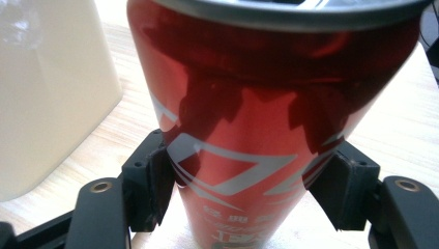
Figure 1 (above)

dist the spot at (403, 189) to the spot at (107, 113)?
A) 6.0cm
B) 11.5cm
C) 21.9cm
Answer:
C) 21.9cm
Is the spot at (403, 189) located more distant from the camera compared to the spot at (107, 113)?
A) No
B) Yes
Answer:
A) No
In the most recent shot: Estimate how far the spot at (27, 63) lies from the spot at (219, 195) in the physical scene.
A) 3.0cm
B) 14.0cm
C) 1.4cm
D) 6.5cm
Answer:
B) 14.0cm
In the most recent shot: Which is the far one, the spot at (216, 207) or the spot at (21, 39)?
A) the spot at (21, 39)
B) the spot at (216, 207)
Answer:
A) the spot at (21, 39)
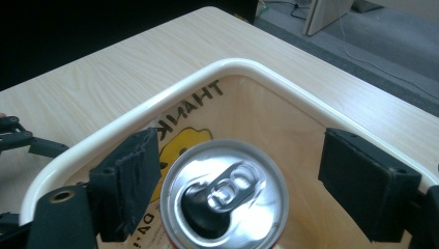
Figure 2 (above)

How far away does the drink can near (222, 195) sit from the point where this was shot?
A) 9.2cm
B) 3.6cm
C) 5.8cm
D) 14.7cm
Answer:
A) 9.2cm
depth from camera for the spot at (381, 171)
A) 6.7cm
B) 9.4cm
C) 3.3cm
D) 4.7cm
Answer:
A) 6.7cm
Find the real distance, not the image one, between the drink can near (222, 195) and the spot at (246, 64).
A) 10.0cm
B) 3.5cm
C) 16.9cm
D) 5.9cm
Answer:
A) 10.0cm
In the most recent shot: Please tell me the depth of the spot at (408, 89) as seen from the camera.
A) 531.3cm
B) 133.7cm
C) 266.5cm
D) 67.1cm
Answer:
B) 133.7cm
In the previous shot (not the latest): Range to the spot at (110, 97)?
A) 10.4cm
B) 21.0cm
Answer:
B) 21.0cm
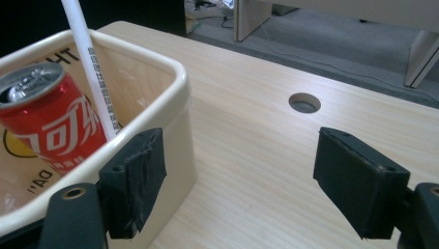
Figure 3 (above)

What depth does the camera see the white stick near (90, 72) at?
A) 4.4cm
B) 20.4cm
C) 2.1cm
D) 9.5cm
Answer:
B) 20.4cm
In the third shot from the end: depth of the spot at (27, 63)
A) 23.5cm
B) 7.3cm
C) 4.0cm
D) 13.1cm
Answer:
D) 13.1cm
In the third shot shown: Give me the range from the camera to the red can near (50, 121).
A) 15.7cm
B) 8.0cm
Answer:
A) 15.7cm
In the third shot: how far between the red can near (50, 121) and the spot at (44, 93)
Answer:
2.0cm
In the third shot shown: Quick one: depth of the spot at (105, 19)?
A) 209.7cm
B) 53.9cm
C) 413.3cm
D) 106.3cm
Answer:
D) 106.3cm
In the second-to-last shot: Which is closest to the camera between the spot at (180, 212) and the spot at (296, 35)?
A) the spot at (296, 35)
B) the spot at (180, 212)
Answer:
B) the spot at (180, 212)
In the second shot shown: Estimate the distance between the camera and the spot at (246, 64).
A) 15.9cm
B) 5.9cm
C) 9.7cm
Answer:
A) 15.9cm
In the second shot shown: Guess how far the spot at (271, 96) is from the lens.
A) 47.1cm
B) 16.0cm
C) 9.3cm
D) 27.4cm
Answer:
B) 16.0cm
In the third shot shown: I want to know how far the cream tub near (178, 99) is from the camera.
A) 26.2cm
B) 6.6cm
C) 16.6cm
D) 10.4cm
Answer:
C) 16.6cm
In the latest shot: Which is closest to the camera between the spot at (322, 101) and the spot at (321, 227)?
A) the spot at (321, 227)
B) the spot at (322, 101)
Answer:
A) the spot at (321, 227)
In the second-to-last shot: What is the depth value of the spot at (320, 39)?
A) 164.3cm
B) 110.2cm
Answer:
A) 164.3cm
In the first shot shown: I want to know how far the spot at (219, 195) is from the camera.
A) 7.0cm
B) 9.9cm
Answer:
A) 7.0cm
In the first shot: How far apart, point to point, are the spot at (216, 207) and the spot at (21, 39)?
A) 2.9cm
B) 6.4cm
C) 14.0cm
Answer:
C) 14.0cm
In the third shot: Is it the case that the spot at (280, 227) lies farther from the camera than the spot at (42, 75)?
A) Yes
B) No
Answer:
A) Yes
